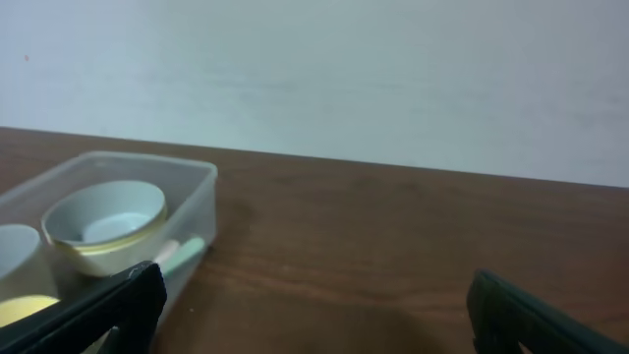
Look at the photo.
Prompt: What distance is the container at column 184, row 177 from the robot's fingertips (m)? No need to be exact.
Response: 0.33

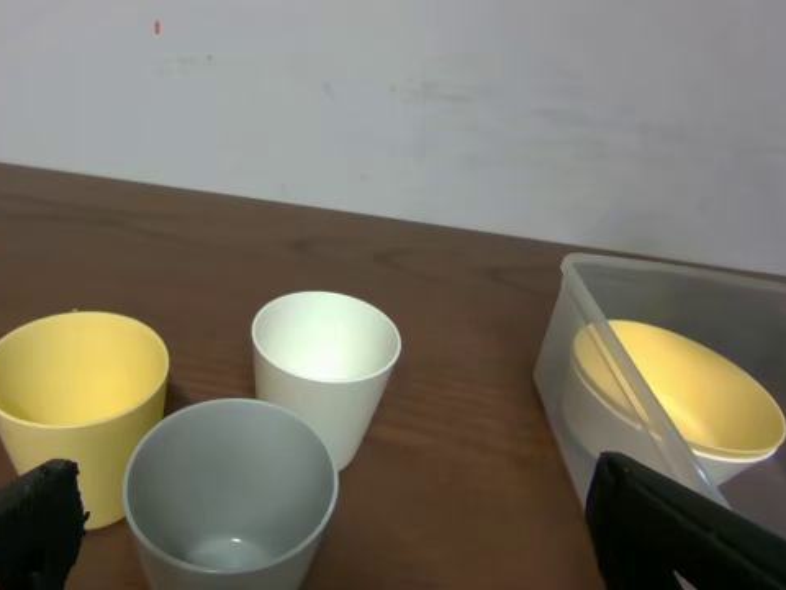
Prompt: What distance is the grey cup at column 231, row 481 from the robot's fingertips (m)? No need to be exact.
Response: 0.16

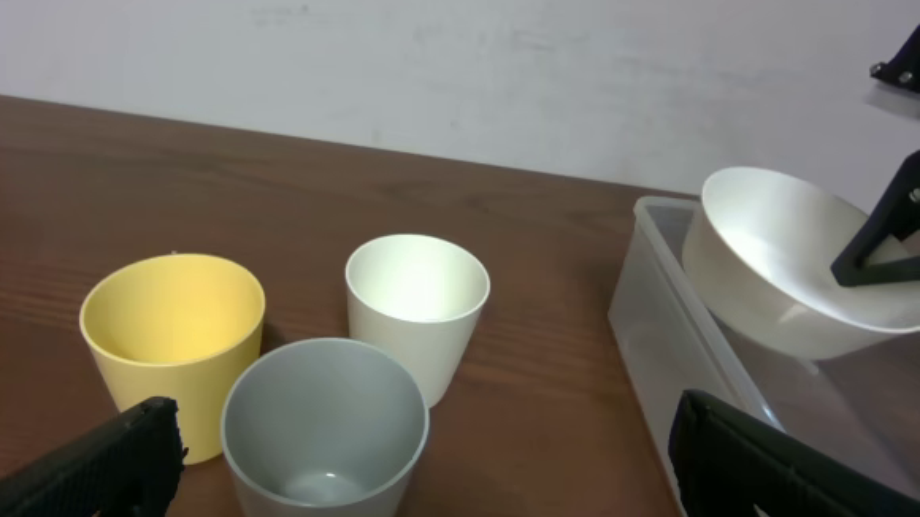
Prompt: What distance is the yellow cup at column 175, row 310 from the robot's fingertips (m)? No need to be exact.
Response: 0.21

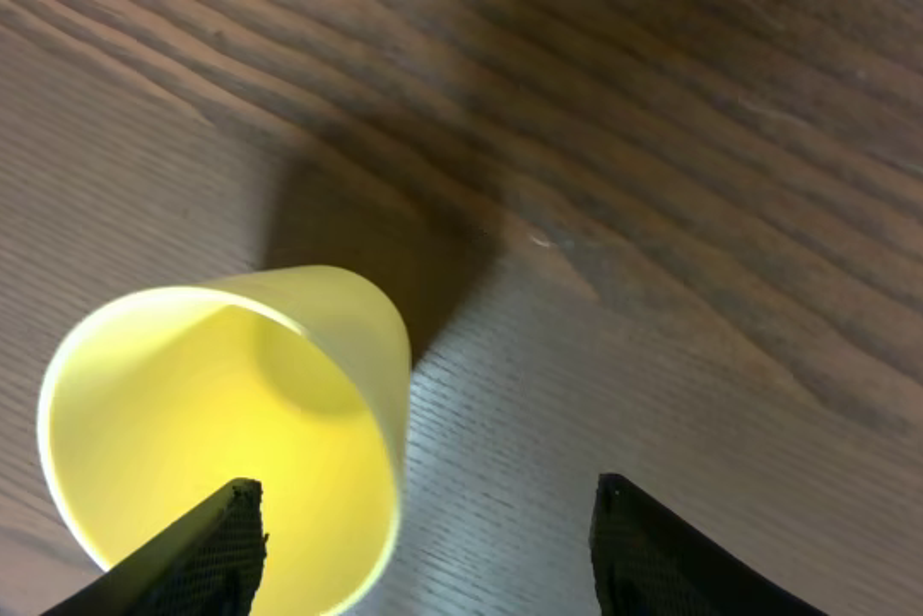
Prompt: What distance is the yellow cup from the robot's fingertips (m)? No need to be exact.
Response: 0.10

